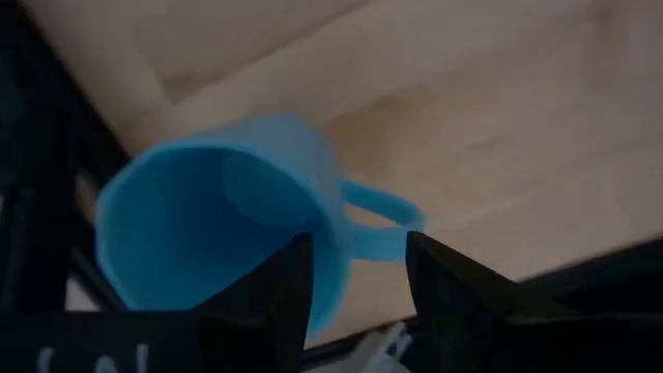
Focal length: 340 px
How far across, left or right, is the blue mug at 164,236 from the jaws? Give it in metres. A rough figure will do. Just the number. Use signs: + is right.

-0.09

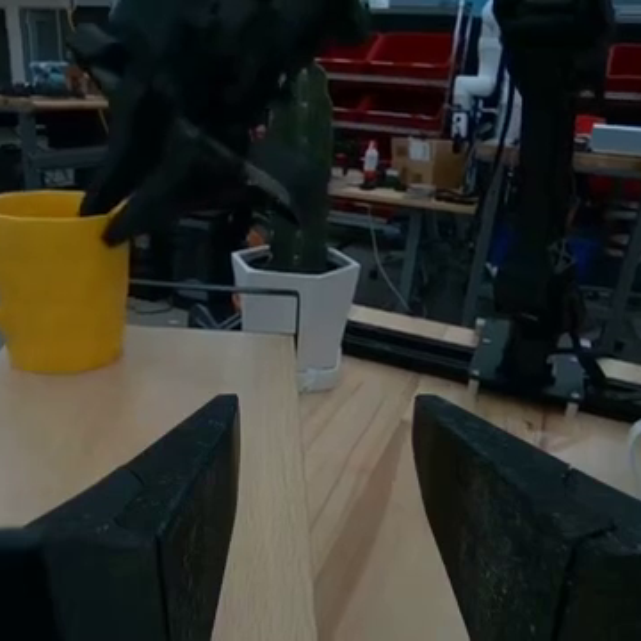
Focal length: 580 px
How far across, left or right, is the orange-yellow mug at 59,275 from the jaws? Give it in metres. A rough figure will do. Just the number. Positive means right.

-0.14

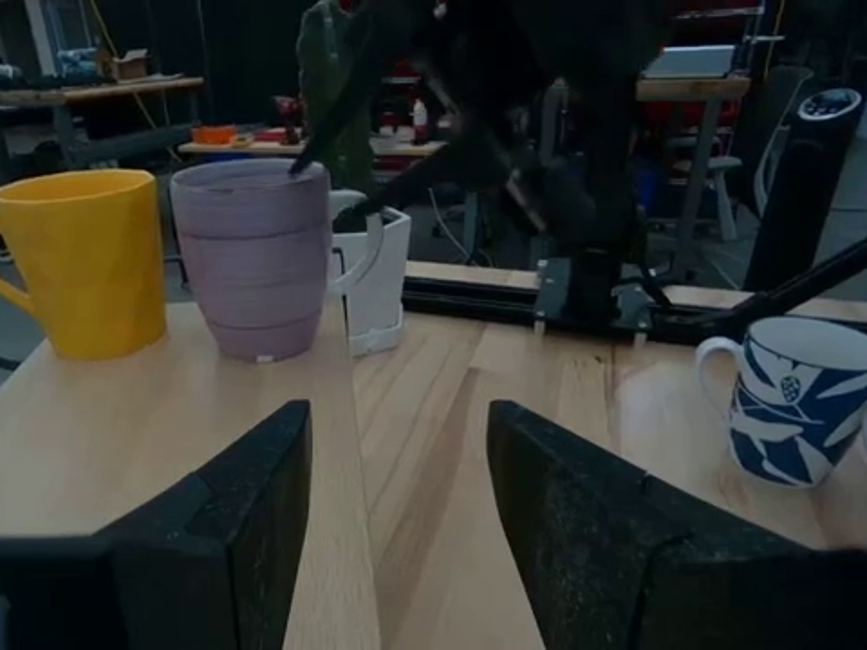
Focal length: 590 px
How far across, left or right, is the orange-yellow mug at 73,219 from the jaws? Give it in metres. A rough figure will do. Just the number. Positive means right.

-0.16

